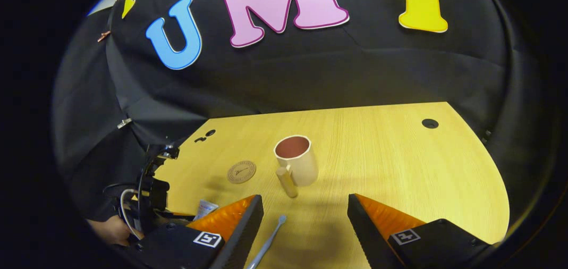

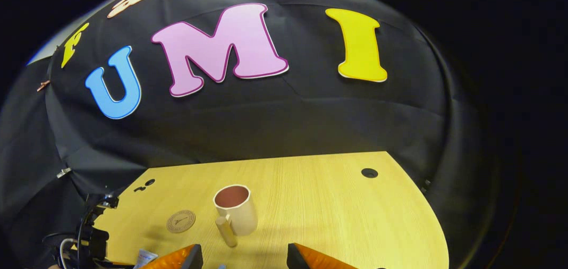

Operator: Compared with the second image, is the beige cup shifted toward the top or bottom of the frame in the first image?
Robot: top
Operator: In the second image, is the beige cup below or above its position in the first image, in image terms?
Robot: below
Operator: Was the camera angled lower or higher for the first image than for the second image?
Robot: lower
